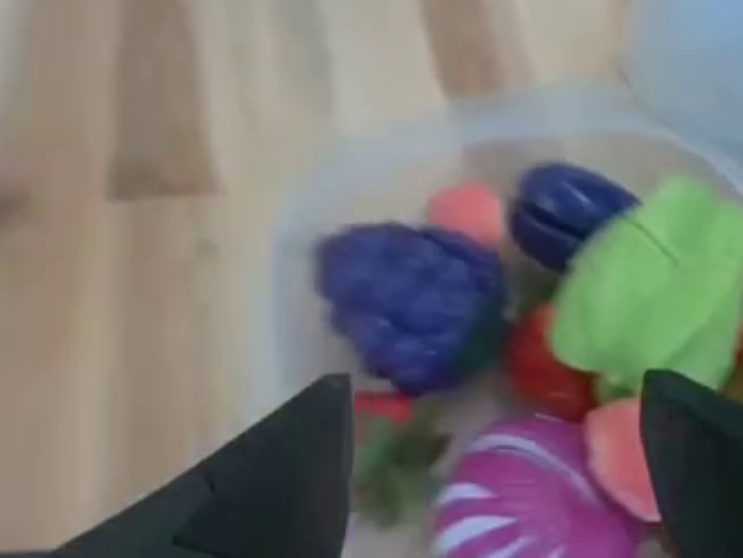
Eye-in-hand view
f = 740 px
finger alignment to the pink fruit at <534, 543> - Right: 0.5 inches, down: 2.3 inches.
the small pink ball at <464, 208> distance from fingertips - 5.0 inches.
the pink fruit at <534, 543> forward distance from tips along the tool axis - 1.5 inches.
